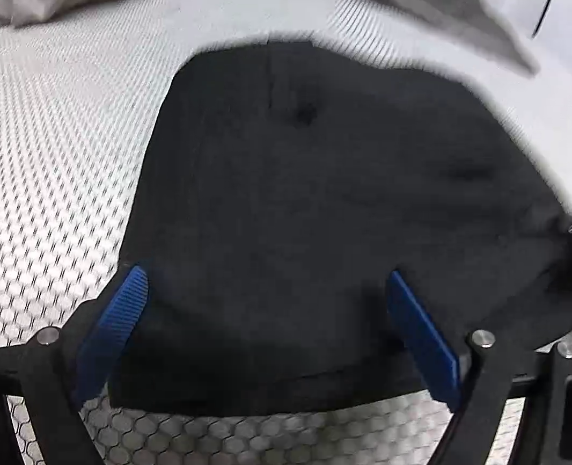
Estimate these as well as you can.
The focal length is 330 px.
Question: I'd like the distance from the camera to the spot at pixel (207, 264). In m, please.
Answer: 0.13

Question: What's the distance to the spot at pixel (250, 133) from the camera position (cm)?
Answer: 17

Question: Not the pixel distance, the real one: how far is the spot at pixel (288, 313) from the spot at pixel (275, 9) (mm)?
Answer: 498

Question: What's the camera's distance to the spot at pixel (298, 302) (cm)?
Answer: 13

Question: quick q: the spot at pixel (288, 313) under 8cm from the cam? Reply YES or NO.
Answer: NO.

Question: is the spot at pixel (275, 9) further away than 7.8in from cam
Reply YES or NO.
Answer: YES.

